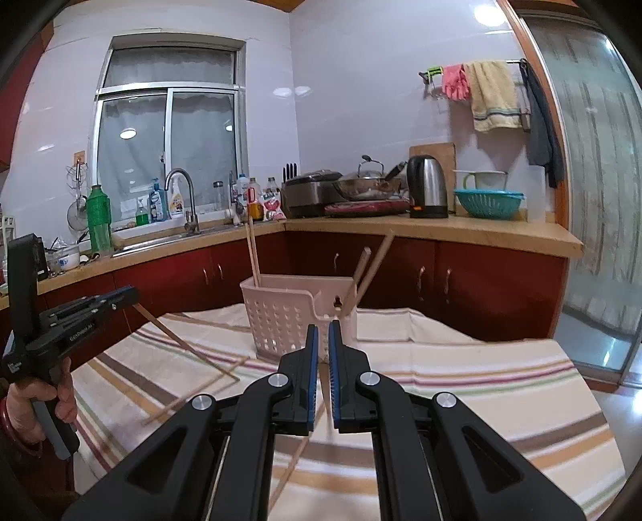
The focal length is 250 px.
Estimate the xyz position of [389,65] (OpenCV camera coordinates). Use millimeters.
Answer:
(386, -1186, 1010)

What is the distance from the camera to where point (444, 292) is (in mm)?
633

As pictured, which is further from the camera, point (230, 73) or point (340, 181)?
point (230, 73)

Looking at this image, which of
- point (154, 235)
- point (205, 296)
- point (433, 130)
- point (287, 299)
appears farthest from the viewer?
point (154, 235)

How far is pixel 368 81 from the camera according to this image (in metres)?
1.151

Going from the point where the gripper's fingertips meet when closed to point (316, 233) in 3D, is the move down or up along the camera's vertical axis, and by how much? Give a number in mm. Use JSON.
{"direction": "up", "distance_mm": 181}

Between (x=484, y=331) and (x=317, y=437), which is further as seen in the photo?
(x=484, y=331)

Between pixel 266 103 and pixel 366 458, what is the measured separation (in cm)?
199.4

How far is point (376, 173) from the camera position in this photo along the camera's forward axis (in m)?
0.948

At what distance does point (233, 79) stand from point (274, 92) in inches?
14.95

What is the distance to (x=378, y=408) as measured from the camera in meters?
0.064

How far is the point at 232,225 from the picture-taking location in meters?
1.296

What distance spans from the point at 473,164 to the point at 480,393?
1038 millimetres

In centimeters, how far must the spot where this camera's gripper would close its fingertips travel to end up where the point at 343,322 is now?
21.2

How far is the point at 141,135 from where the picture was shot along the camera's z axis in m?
1.112

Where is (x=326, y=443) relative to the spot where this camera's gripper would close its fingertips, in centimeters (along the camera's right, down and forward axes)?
(0.2, 17.0, 11.0)

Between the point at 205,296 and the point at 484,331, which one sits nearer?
the point at 484,331

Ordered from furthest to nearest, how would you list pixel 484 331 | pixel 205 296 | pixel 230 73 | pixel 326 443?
pixel 230 73
pixel 205 296
pixel 484 331
pixel 326 443

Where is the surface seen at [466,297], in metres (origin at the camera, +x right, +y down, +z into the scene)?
(0.391, 0.074, 0.585)

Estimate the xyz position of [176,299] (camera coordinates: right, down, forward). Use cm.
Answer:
(-55.6, 11.3, 81.0)

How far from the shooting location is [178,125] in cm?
126.1

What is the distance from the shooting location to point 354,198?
1.032 m

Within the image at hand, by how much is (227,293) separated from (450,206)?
1057mm

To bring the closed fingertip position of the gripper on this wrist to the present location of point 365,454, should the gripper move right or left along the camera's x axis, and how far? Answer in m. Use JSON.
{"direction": "right", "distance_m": 0.047}

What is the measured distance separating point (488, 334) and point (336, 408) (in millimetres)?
673

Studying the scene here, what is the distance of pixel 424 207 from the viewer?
0.766 meters

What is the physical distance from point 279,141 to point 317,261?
1146 millimetres
